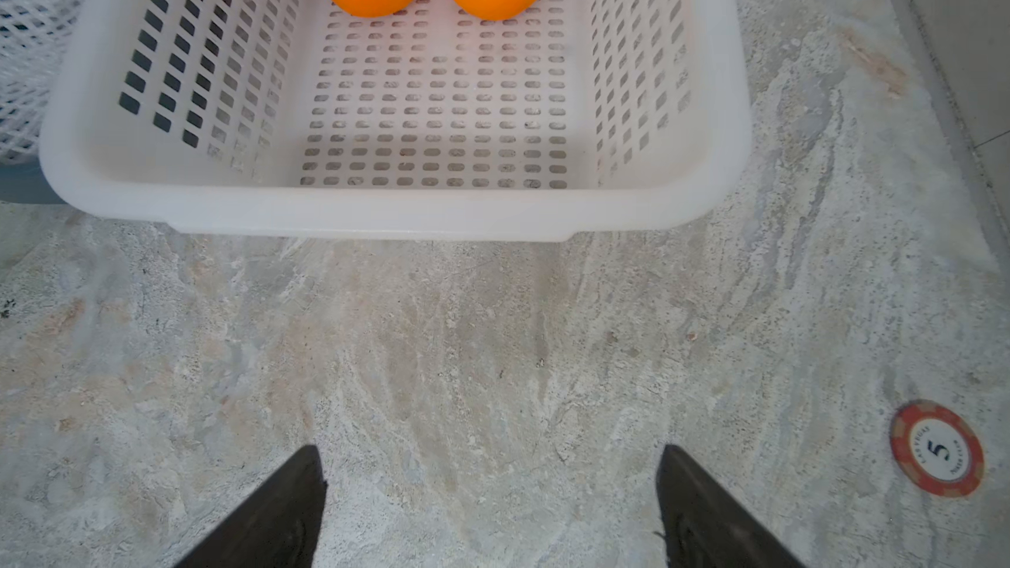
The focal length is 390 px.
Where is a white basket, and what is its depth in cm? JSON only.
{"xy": [246, 111], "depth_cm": 23.5}
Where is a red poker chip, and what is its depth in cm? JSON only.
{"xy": [936, 447], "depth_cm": 19.9}
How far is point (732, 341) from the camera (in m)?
0.220
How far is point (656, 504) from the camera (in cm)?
20.1
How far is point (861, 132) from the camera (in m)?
0.249
